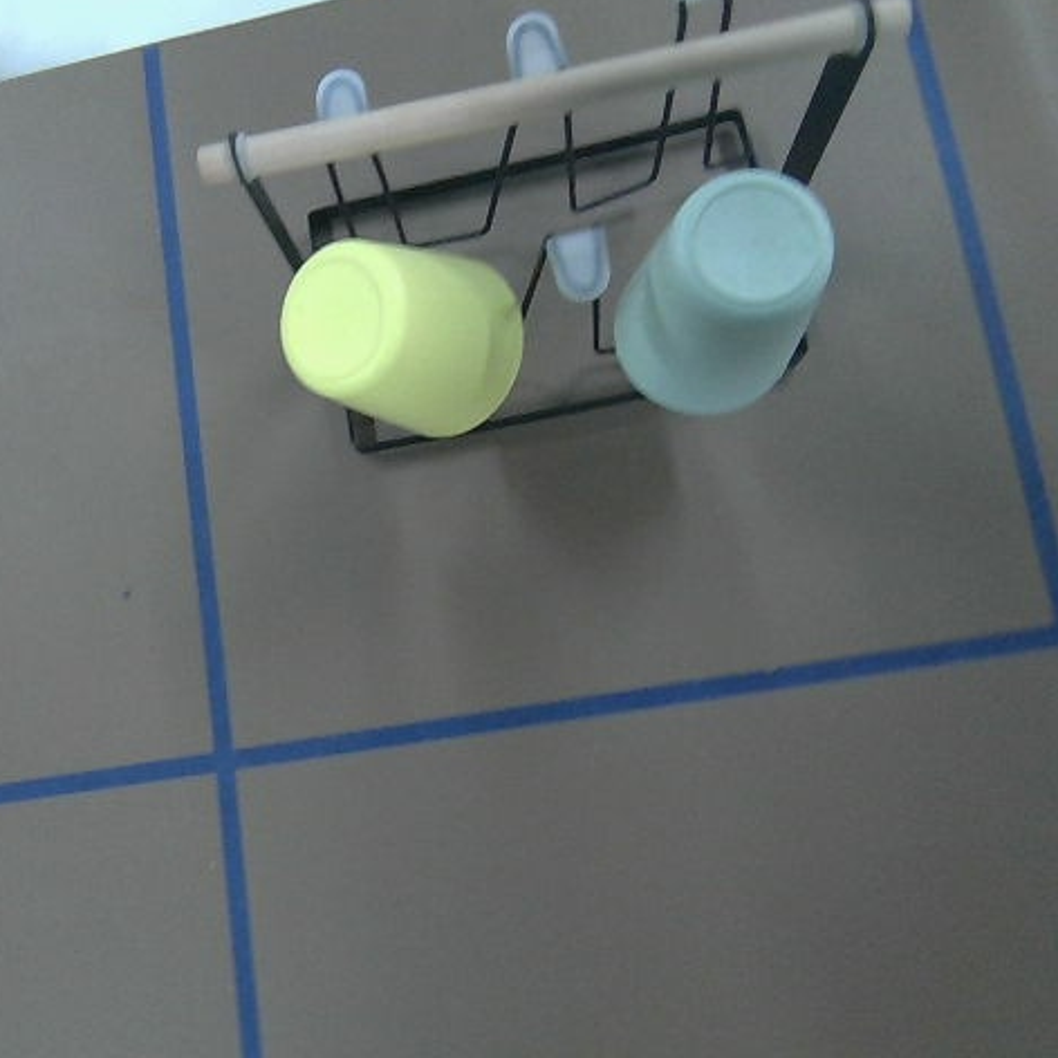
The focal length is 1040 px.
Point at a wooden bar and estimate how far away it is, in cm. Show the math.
Location: (559, 84)
Edge pixels: (200, 170), (866, 24)
Apparent size = sqrt((866 - 200)**2 + (170 - 24)**2) = 682 px
Real size ~ 23.7 cm
Depth = focal length * real size / apparent size = 1040 * 23.7 / 682 = 36.1 cm
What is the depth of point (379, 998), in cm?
50.7
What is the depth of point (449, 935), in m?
0.504
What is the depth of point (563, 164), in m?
0.531
